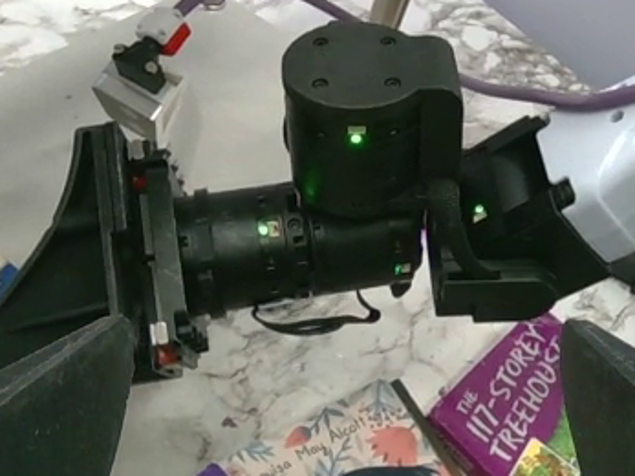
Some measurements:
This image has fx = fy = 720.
### Which thirds line would the purple book seen at [504, 427] have to cross the centre of the frame to reach: right or left?
left

### Were the purple book seen at [504, 427] exchanged with an item placed at the very middle of the picture, in which direction, right or left, would the purple book seen at [504, 427] be carried?
left

